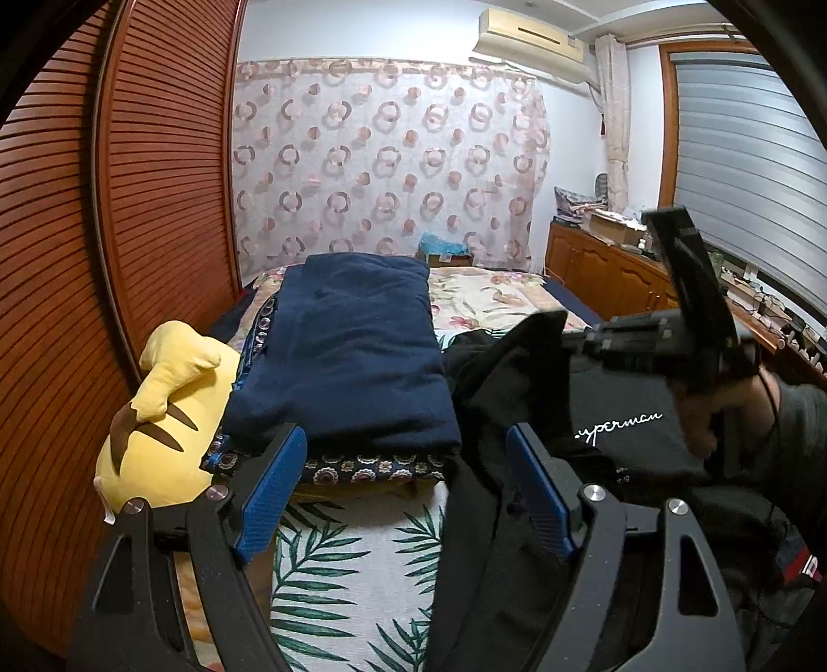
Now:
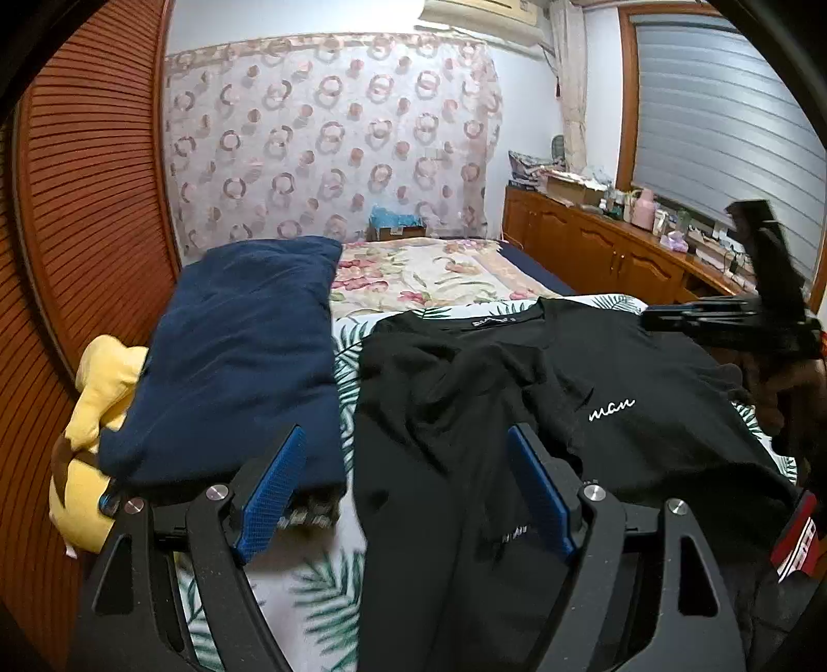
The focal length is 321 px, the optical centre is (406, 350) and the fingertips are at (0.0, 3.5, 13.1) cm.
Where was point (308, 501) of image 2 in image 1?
[427, 457]
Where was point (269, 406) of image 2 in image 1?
[400, 383]
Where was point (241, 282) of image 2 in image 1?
[355, 287]
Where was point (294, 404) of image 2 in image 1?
[420, 384]
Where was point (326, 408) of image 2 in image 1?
[440, 390]
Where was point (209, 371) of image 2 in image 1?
[338, 354]
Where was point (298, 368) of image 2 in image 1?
[421, 358]
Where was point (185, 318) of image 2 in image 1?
[304, 310]
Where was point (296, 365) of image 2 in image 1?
[419, 356]
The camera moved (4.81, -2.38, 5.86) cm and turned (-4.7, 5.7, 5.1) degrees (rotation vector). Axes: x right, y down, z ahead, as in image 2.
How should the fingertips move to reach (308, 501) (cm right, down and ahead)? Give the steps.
In image 1: (427, 457)
Lens distortion: too large to triangulate
Depth: about 14.2 cm
Right of the camera: about -4.9 cm
Down from the camera: about 7.5 cm
From the fingertips = (right, down, depth) - fingertips = (-4.9, 7.5, 14.2) - (0.0, 3.5, 13.1) = (-4.9, 4.0, 1.1) cm
Between the fingers? no
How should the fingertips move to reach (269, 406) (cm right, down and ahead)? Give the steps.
In image 1: (400, 383)
Lens distortion: too large to triangulate
Depth: about 15.5 cm
Right of the camera: about -7.2 cm
Down from the camera: about 2.9 cm
From the fingertips = (right, down, depth) - fingertips = (-7.2, 2.9, 15.5) - (0.0, 3.5, 13.1) = (-7.2, -0.6, 2.4) cm
Between the fingers? no
